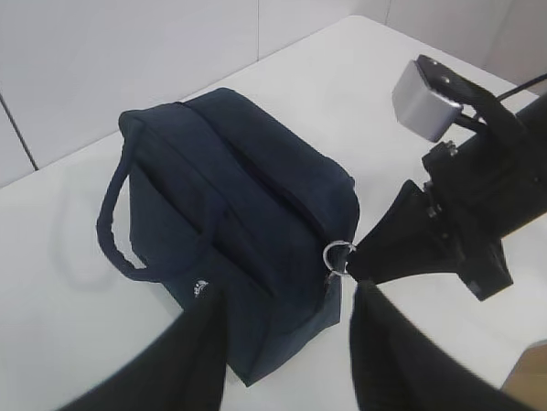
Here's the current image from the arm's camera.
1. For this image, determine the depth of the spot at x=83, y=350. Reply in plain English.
The spot at x=83, y=350 is at a depth of 439 mm.
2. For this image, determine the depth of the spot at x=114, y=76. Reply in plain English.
The spot at x=114, y=76 is at a depth of 563 mm.
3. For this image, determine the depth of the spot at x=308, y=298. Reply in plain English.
The spot at x=308, y=298 is at a depth of 342 mm.
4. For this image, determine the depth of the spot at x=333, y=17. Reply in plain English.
The spot at x=333, y=17 is at a depth of 828 mm.
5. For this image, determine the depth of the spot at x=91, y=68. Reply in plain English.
The spot at x=91, y=68 is at a depth of 532 mm.
